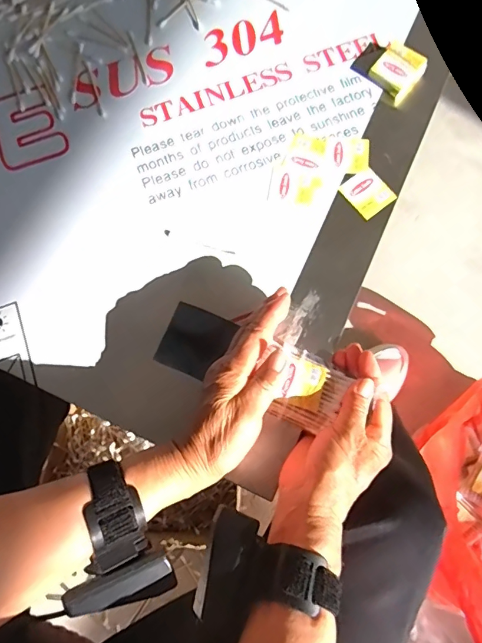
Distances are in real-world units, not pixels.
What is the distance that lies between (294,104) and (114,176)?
20.0 cm

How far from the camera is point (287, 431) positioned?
14.80 inches

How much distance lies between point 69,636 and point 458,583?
17.80 inches

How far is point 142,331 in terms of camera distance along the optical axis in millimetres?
400

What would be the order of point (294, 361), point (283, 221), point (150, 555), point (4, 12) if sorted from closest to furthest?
point (150, 555) → point (294, 361) → point (283, 221) → point (4, 12)

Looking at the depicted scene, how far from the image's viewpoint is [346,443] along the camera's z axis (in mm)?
328

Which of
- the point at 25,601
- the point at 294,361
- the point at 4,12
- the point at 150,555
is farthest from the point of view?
the point at 4,12

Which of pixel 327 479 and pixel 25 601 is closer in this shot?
pixel 25 601

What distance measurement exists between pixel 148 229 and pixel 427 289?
0.660 m

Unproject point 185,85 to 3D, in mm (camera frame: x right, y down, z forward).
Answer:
(-58, -248, 460)

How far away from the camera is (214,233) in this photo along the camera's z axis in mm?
418

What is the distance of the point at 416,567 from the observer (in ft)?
1.071

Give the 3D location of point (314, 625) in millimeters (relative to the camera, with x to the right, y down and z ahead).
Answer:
(45, 186, 267)

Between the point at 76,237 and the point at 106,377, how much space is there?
0.480 feet

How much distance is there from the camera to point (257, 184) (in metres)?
0.432

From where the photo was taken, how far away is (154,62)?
469 mm

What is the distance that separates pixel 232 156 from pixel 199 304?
15.7 cm

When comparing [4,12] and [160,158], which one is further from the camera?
[4,12]

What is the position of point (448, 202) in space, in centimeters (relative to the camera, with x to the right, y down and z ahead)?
(43.6, -25.0, 92.1)

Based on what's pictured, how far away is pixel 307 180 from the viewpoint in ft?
1.414

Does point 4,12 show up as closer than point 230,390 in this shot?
No

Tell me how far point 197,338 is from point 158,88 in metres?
0.272

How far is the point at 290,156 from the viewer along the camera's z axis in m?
0.439
